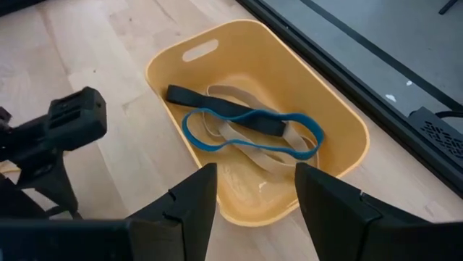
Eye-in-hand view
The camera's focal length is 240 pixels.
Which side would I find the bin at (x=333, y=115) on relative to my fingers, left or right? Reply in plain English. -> Looks like right.
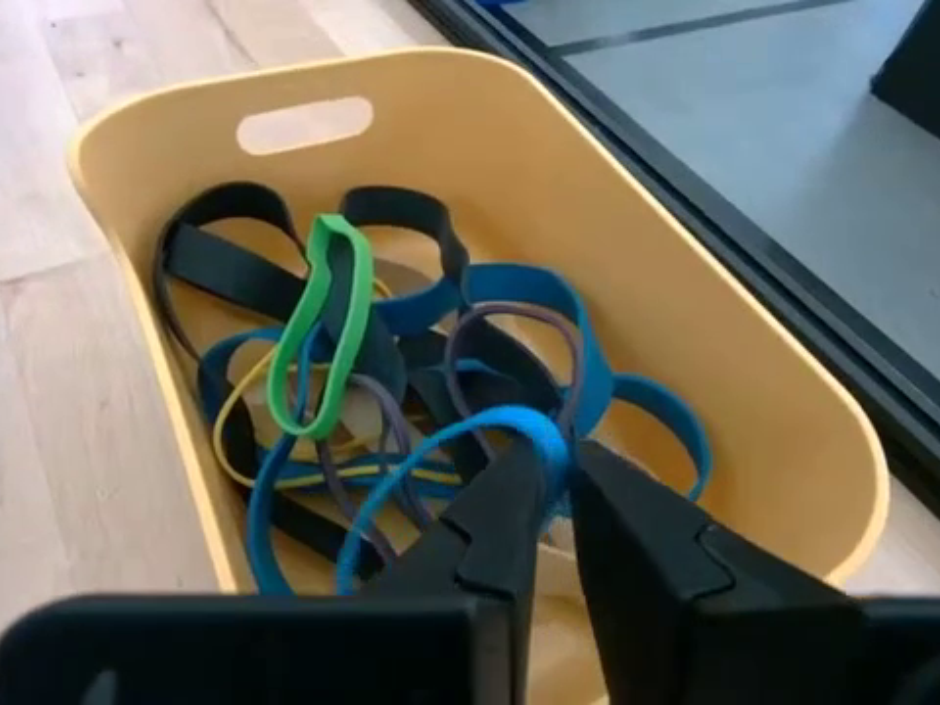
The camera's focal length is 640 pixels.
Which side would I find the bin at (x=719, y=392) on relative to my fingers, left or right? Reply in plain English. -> Looks like right.
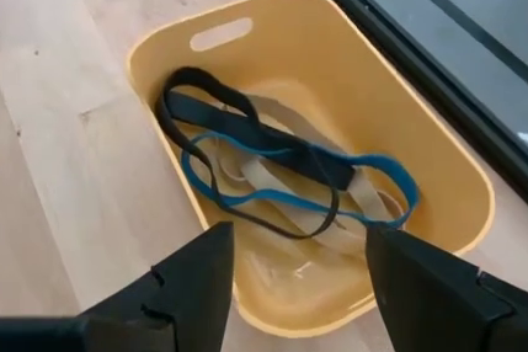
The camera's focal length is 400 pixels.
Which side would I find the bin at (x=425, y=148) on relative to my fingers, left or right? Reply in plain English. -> Looks like right.
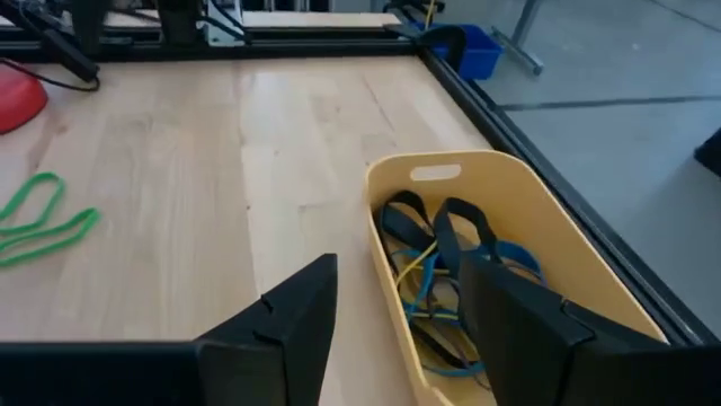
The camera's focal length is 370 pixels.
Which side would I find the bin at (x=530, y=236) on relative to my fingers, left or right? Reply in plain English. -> Looks like right.
